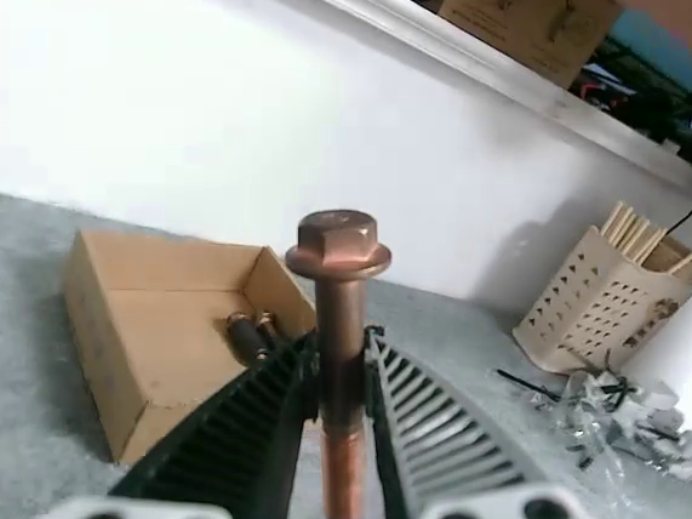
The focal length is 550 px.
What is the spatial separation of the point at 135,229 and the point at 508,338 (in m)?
0.434

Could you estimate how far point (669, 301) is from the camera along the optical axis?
62.5cm

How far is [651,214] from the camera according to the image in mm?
712

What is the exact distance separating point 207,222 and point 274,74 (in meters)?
0.150

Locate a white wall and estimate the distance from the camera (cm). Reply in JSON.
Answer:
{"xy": [153, 92], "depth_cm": 43.9}

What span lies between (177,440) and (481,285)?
2.051ft

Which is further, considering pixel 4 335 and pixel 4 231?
pixel 4 231

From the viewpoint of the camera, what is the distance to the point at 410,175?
0.559m

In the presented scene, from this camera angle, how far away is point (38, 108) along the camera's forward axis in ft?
1.376

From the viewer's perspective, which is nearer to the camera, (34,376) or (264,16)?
(34,376)

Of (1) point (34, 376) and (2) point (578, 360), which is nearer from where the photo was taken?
(1) point (34, 376)

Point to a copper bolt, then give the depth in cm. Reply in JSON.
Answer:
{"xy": [341, 335], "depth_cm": 11.0}

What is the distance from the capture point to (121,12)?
15.85 inches

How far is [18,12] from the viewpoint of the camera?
383mm

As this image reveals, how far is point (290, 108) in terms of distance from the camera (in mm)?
481

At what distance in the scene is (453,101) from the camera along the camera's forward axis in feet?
1.733

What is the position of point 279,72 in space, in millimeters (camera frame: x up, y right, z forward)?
(157, -56, 462)

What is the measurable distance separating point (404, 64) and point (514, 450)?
0.455 meters

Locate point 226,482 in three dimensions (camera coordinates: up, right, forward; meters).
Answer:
(-0.034, -0.018, 0.085)
